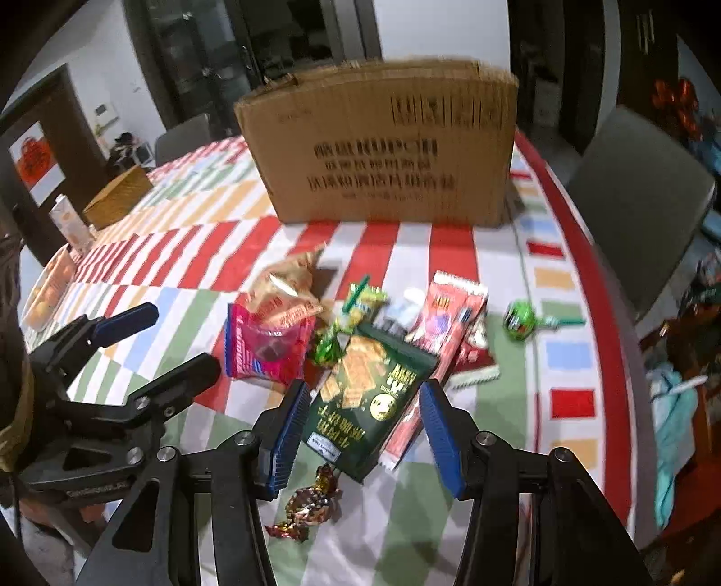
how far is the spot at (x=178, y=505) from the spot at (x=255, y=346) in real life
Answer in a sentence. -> Between the spot at (x=255, y=346) and the spot at (x=178, y=505), the distance is 130 mm.
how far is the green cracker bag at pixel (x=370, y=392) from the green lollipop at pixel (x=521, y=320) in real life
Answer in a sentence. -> Between the green lollipop at pixel (x=521, y=320) and the green cracker bag at pixel (x=370, y=392), the distance is 108 mm.
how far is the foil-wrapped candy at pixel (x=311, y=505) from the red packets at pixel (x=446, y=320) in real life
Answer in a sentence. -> Between the red packets at pixel (x=446, y=320) and the foil-wrapped candy at pixel (x=311, y=505), the distance is 136 mm.
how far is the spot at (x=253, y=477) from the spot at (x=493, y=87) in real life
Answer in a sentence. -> Between the spot at (x=493, y=87) and the spot at (x=253, y=477), the distance is 240 mm.
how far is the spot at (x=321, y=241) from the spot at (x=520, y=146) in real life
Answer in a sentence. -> Between the spot at (x=520, y=146) and the spot at (x=321, y=241), the distance is 378 mm.
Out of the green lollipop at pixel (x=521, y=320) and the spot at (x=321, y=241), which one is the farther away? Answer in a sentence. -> From the camera's viewpoint, the farther of the green lollipop at pixel (x=521, y=320) and the spot at (x=321, y=241) is the spot at (x=321, y=241).
